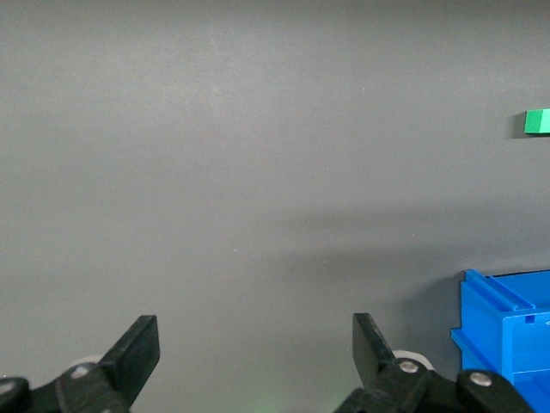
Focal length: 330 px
(1) Next: the point at (331, 385) or the point at (496, 93), which is closer to the camera?
Solution: The nearer one is the point at (496, 93).
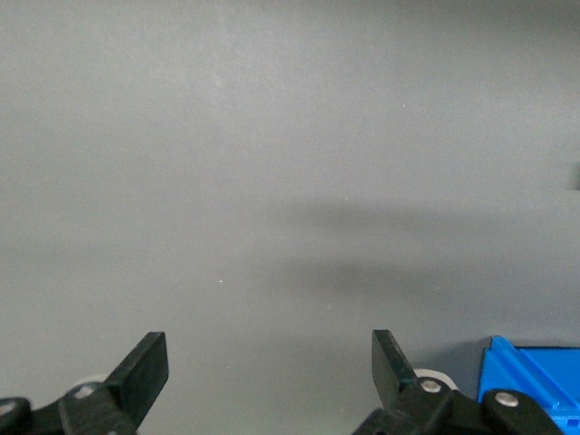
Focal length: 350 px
(2) Next: the point at (352, 365) or the point at (328, 134), which is closer to the camera?
Solution: The nearer one is the point at (328, 134).
